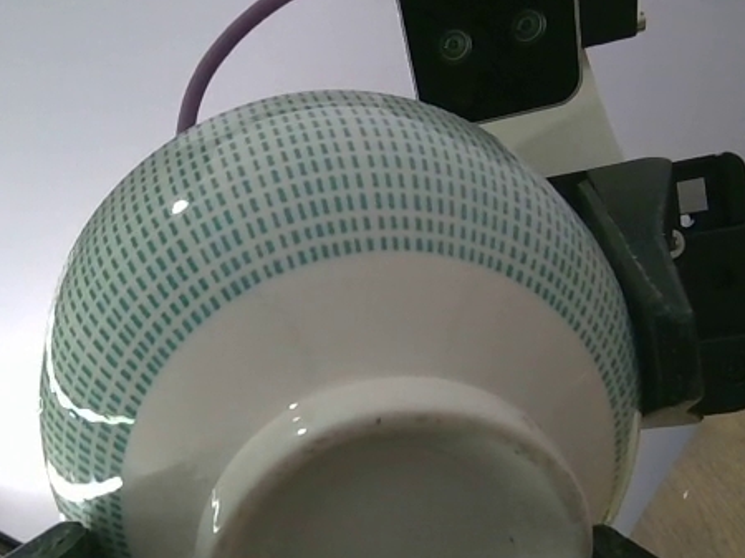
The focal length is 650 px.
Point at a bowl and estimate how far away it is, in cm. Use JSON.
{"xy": [340, 386], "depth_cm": 7.6}
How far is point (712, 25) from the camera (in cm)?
60.0
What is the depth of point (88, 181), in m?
0.80
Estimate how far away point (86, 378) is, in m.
0.09
